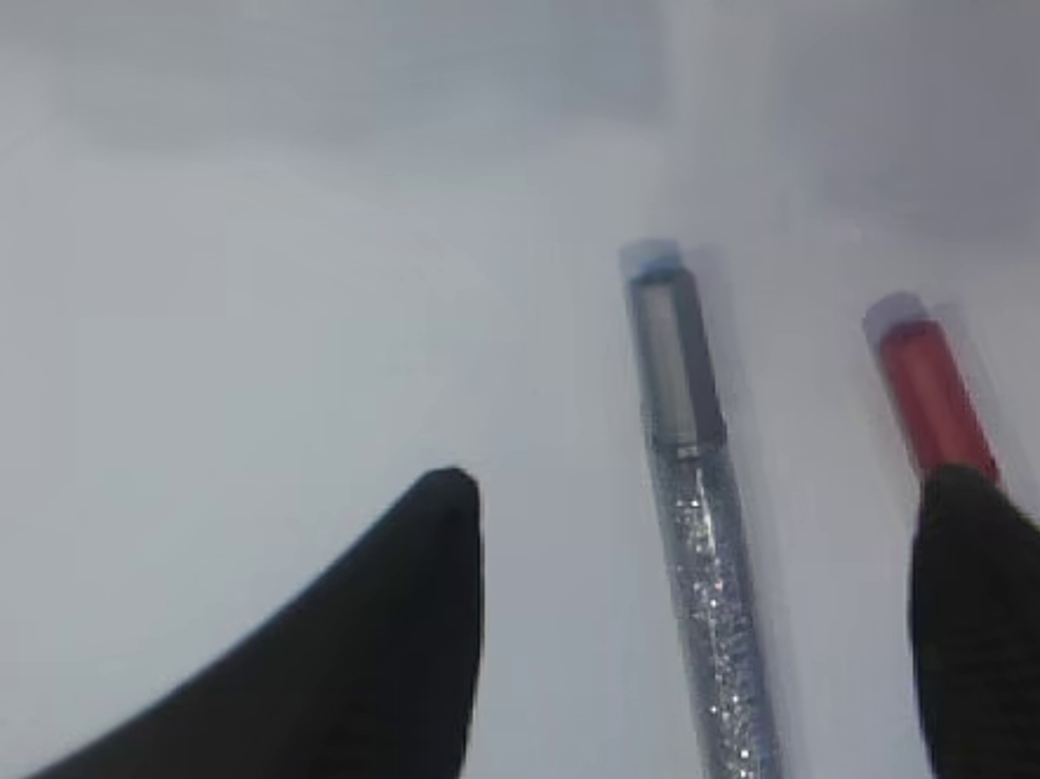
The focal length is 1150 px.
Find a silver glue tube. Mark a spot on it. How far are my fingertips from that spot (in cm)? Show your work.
Where the fingertips would meet: pixel (701, 547), depth ≈ 12.0 cm
Silver glue tube: pixel (707, 563), depth ≈ 22.0 cm
Forward = object depth − fingertip depth = 22.0 − 12.0 = 10.0 cm
Right of the fingertips ≈ 0.3 cm
Down from the fingertips ≈ 2.9 cm
Straight-line distance = √(forward² + right² + down²) = √(10.0² + 0.3² + 2.9²) = 10.4 cm
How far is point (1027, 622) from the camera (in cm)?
8.8
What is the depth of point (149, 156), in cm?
19.6
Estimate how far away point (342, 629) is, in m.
0.09
